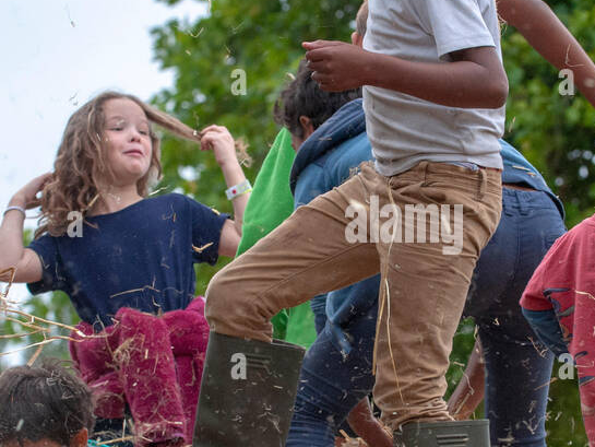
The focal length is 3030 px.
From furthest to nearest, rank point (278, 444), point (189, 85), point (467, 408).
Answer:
1. point (189, 85)
2. point (467, 408)
3. point (278, 444)

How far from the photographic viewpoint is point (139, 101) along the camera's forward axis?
11256 millimetres

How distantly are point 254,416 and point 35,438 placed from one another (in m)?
0.95

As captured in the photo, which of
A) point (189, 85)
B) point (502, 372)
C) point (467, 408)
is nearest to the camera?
point (502, 372)

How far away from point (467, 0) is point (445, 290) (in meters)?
0.75

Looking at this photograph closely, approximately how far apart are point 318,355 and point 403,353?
4.35 ft

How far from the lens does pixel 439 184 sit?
787 cm

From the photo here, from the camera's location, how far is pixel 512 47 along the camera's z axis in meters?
22.3

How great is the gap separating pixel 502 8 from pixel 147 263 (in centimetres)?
237

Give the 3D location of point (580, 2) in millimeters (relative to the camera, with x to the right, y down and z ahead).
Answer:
(2058, -1606, 22051)

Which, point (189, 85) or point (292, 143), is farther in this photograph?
point (189, 85)

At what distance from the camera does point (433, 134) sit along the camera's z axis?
7.92 metres

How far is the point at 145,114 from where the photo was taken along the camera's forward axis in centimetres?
1140

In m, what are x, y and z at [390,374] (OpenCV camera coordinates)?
(0.24, 0.39, 7.84)

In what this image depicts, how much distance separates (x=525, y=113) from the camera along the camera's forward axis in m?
21.4

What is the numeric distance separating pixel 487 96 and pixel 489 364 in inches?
76.4

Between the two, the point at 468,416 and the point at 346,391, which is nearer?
the point at 346,391

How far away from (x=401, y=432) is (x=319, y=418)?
3.84 feet

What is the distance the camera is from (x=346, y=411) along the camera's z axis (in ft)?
30.0

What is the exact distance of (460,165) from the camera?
7.92 metres

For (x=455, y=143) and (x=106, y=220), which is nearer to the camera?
(x=455, y=143)

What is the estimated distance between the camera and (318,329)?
10335 millimetres

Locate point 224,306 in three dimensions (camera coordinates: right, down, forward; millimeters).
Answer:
(-186, 212, 7735)
